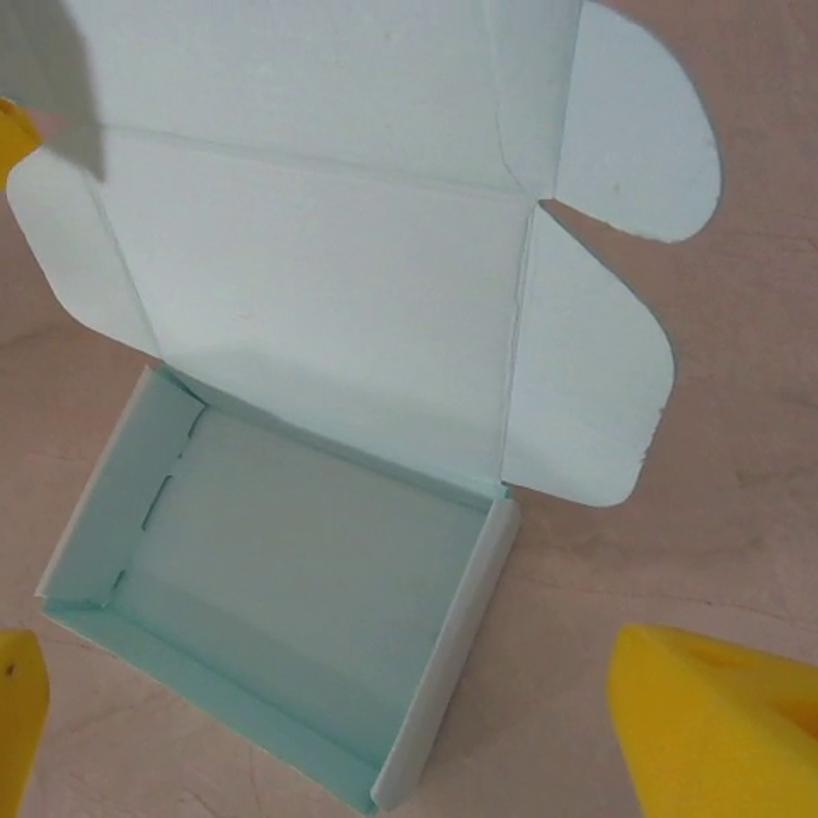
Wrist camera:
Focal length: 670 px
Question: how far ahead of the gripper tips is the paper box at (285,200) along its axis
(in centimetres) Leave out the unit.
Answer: 10.3

